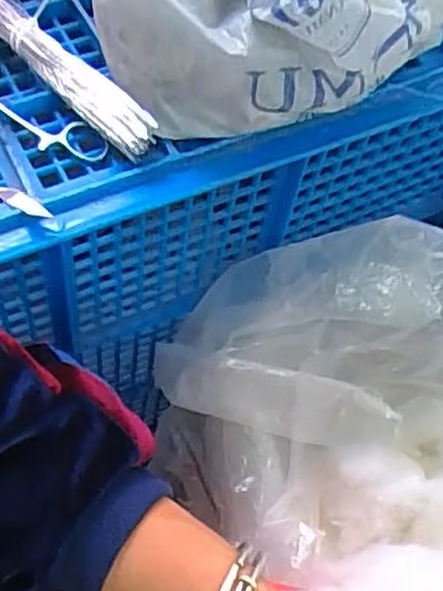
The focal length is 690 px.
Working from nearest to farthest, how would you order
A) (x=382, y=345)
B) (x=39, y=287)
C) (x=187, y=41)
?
(x=187, y=41)
(x=39, y=287)
(x=382, y=345)

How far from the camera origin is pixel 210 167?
1.495ft

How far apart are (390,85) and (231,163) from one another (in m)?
0.126

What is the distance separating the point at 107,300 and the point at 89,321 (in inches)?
0.87

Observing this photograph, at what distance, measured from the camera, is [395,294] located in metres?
0.497

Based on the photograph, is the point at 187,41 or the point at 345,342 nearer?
the point at 187,41

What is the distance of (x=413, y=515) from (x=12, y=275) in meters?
0.341

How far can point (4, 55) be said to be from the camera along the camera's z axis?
0.487 meters

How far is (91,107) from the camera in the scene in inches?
18.01

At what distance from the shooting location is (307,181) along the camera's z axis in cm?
53.2

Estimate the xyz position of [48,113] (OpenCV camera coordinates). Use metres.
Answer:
(-0.115, -0.118, 0.474)

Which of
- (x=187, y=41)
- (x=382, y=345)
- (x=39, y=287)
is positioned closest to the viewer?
(x=187, y=41)

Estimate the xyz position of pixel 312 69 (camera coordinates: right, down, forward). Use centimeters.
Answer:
(5.0, -12.6, 43.0)

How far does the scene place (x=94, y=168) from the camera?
0.451 meters

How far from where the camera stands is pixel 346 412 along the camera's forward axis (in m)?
0.556

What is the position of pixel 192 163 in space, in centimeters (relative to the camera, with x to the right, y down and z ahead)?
(-2.0, -8.2, 46.0)

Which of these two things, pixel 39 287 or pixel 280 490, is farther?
pixel 280 490

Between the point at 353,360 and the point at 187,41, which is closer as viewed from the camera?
the point at 187,41

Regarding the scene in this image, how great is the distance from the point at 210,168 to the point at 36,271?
131mm

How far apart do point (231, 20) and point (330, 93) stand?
0.233 feet

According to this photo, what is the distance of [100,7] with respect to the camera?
435 millimetres

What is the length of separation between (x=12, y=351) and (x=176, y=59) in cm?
19.5

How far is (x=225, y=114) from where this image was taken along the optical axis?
1.474ft
